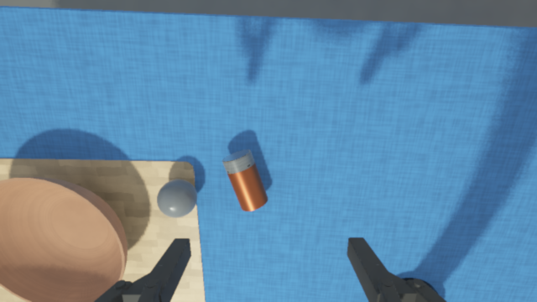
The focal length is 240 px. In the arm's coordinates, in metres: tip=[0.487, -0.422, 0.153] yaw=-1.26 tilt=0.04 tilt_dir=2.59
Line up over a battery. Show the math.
Battery: at (245, 179)
Going straight down, the gripper lands at: (272, 169)
Error right in the picture ~ -0.028 m
Error up in the picture ~ 0.001 m
Picture right, in the arm's axes = (cos(yaw), sin(yaw)) = (cos(-1.26), sin(-1.26)) = (0.306, -0.952)
Picture up, in the arm's axes = (-sin(yaw), cos(yaw)) = (0.952, 0.306)
Move = error right * picture right + error up * picture up = -0.028 * (0.306, -0.952) + 0.001 * (0.952, 0.306) = (-0.008, 0.027) m
Goal = tip + move = (0.487, -0.422) + (-0.008, 0.027) = (0.479, -0.395) m
Distance to move = sqrt((-0.008)**2 + 0.027**2) = 0.028 m
Already lined up (within 0.02 m)? 0.028 >= 0.02, so no
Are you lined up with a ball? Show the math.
Ball: at (177, 198)
Going straight down, the gripper lands at: (272, 169)
Error right in the picture ~ -0.099 m
Error up in the picture ~ -0.017 m
Picture right, in the arm's axes = (cos(yaw), sin(yaw)) = (cos(-1.26), sin(-1.26)) = (0.306, -0.952)
Picture up, in the arm's axes = (-sin(yaw), cos(yaw)) = (0.952, 0.306)
Move = error right * picture right + error up * picture up = -0.099 * (0.306, -0.952) + (-0.017) * (0.952, 0.306) = (-0.046, 0.089) m
Goal = tip + move = (0.487, -0.422) + (-0.046, 0.089) = (0.441, -0.333) m
Distance to move = sqrt((-0.046)**2 + 0.089**2) = 0.100 m
Lined up (within 0.02 m)? 0.100 >= 0.02, so no
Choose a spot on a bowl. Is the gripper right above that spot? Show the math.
Bowl: at (58, 242)
Going straight down, the gripper lands at: (272, 169)
Error right in the picture ~ -0.279 m
Error up in the picture ~ -0.100 m
Picture right, in the arm's axes = (cos(yaw), sin(yaw)) = (cos(-1.26), sin(-1.26)) = (0.306, -0.952)
Picture up, in the arm's axes = (-sin(yaw), cos(yaw)) = (0.952, 0.306)
Move = error right * picture right + error up * picture up = -0.279 * (0.306, -0.952) + (-0.100) * (0.952, 0.306) = (-0.181, 0.235) m
Goal = tip + move = (0.487, -0.422) + (-0.181, 0.235) = (0.306, -0.187) m
Distance to move = sqrt((-0.181)**2 + 0.235**2) = 0.297 m
Lined up (within 0.02 m)? 0.297 >= 0.02, so no
